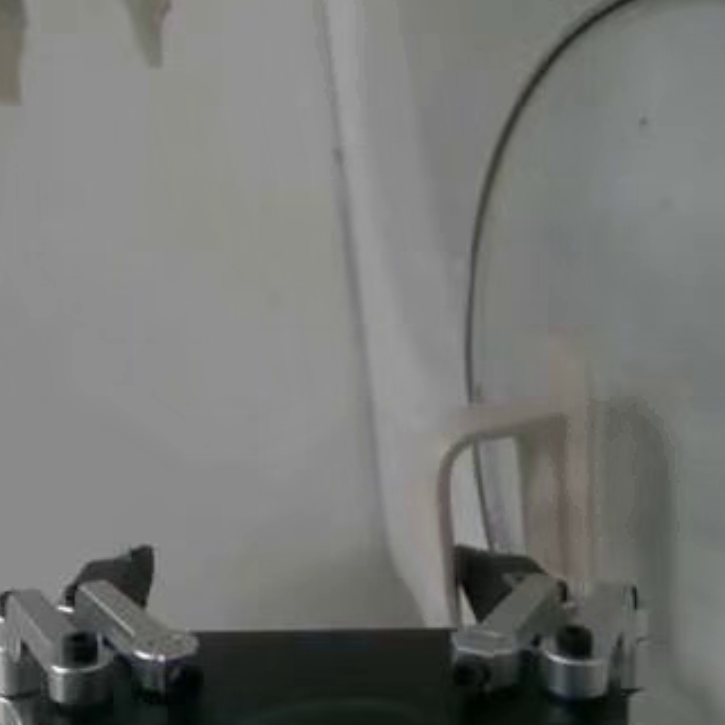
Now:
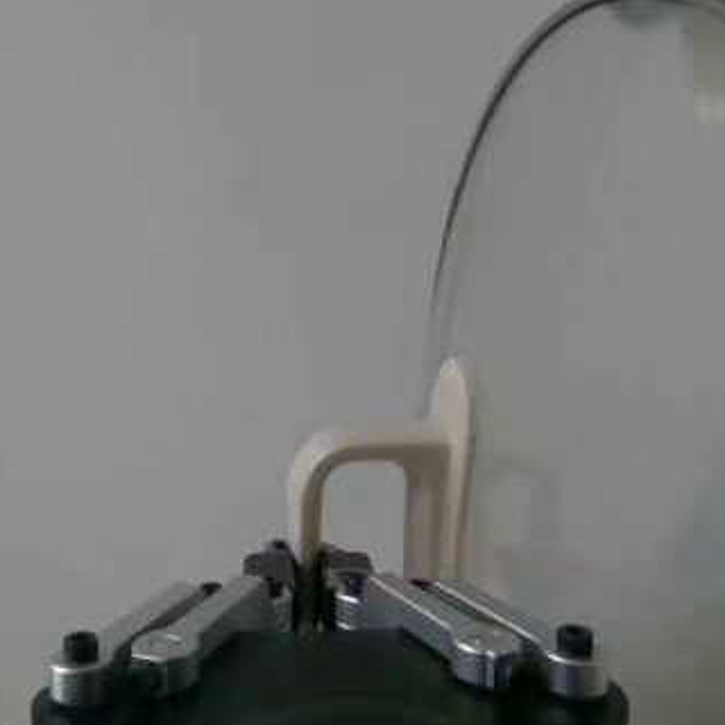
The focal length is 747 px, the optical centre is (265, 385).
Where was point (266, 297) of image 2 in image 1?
out of view
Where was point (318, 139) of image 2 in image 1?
out of view
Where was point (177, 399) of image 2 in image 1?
out of view
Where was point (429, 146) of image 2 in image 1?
out of view
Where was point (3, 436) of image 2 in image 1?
out of view
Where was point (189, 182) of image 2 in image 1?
out of view
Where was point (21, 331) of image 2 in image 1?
out of view
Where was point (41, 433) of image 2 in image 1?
out of view
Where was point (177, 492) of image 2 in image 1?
out of view
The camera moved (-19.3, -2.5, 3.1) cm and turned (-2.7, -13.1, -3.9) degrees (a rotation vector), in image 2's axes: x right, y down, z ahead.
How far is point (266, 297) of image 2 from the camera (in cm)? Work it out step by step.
Match in image 1: out of view, so can't triangulate
Estimated depth ≈ 61.0 cm
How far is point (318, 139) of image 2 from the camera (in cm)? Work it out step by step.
Match in image 1: out of view, so can't triangulate
Estimated depth ≈ 57.1 cm
